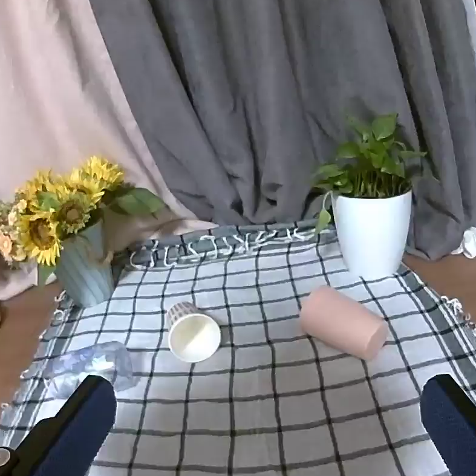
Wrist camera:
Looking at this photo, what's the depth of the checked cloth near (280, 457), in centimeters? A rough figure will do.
36 cm
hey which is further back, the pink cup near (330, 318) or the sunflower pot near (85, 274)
the sunflower pot
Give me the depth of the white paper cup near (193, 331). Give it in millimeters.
507 mm
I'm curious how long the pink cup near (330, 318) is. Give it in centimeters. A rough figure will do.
12 cm
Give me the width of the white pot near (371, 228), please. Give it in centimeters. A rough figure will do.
12 cm
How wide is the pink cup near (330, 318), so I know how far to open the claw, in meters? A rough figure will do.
0.07 m
